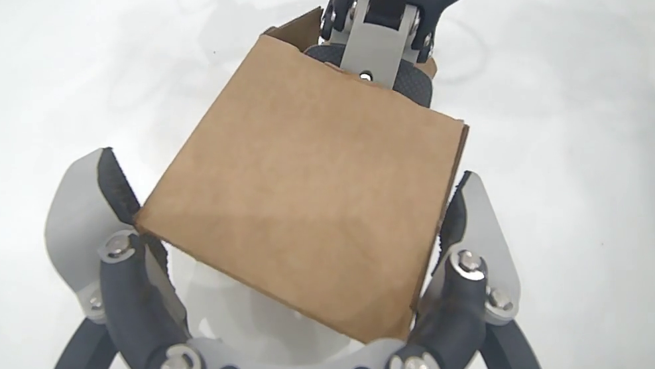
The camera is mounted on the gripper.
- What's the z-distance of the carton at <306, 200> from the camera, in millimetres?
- Around 92 millimetres.
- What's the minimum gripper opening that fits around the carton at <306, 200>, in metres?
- Around 0.080 metres.
